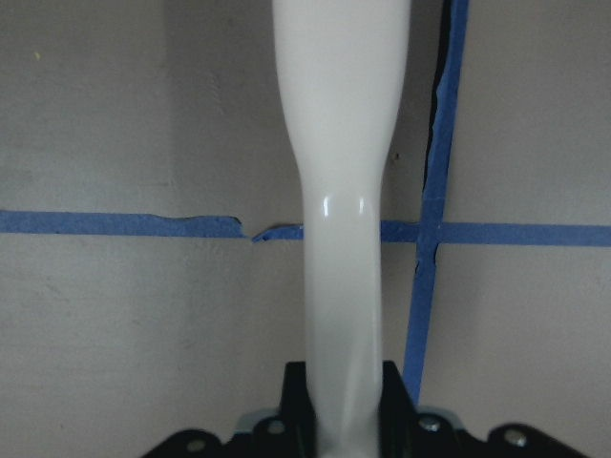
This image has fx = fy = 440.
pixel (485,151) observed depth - 187 mm
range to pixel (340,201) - 133 mm
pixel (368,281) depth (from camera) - 134 mm
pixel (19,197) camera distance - 189 mm
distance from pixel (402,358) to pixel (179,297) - 111 mm
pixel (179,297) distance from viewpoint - 204 mm
